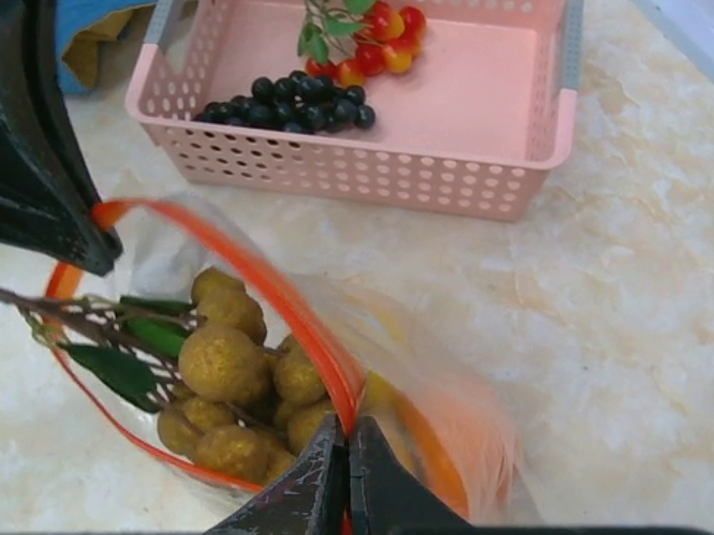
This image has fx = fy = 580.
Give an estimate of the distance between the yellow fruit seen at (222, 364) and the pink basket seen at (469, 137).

347 mm.

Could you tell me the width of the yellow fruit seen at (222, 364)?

30 mm.

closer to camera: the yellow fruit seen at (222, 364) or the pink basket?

The yellow fruit.

